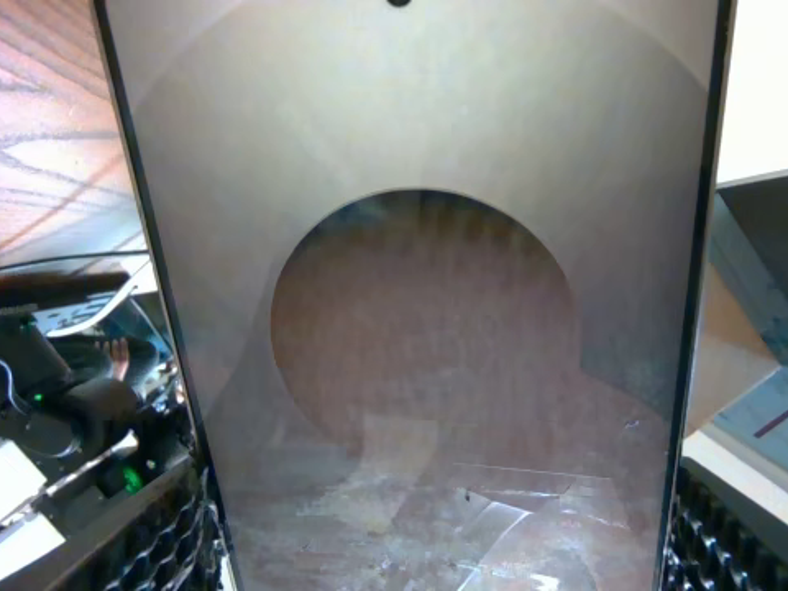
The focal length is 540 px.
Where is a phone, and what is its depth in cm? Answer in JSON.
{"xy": [424, 163], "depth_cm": 8.0}
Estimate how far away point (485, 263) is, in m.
0.085
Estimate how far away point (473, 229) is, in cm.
8.3
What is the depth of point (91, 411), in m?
0.423
